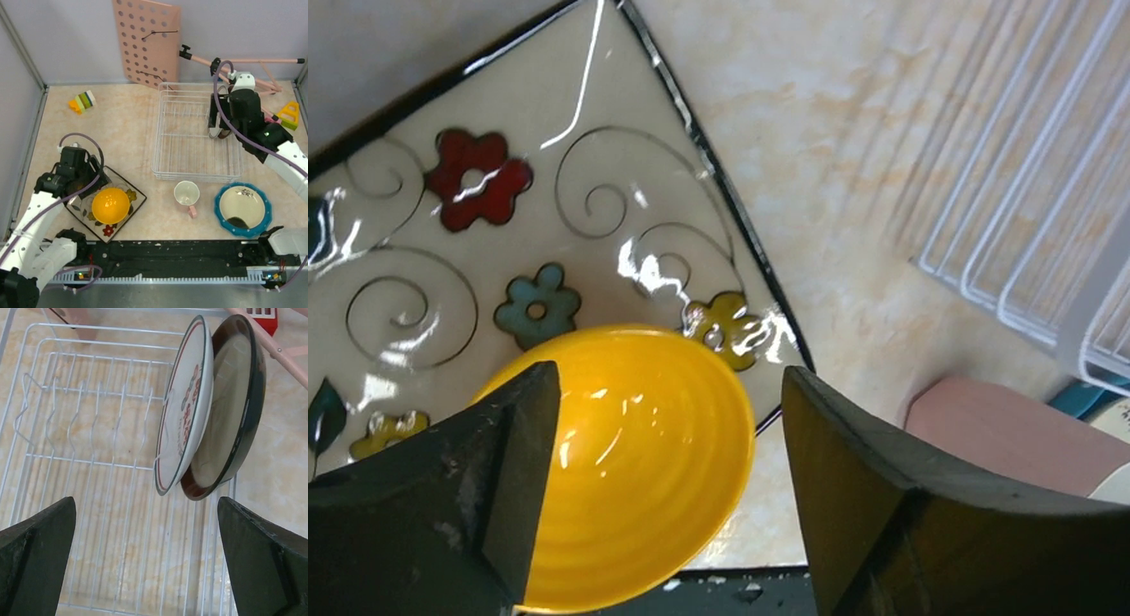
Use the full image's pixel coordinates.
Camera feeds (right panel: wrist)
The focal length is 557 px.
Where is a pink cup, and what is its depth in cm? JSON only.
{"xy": [1012, 430], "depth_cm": 30.0}
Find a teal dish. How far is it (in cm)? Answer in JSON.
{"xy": [1127, 417], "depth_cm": 44.9}
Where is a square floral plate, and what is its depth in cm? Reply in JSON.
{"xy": [434, 257], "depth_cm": 20.5}
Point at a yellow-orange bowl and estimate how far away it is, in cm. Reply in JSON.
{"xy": [652, 449], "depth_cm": 25.4}
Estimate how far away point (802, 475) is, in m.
0.123
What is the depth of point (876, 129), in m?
0.276
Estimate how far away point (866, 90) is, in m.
0.266
